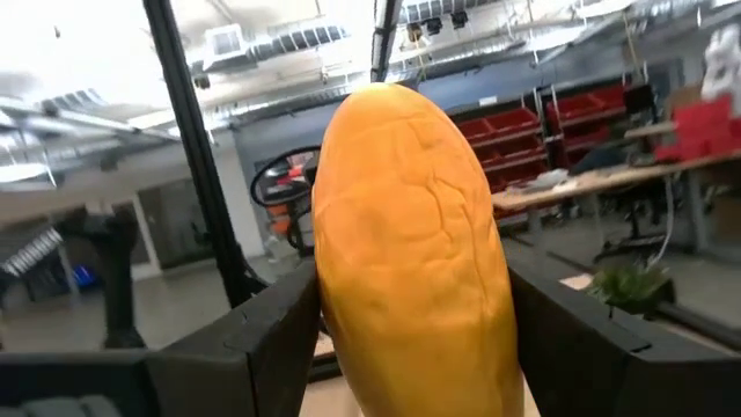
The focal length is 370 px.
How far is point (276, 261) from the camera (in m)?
2.722
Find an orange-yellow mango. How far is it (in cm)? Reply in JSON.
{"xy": [411, 250], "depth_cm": 8.6}
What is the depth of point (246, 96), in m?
4.809
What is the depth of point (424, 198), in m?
0.089
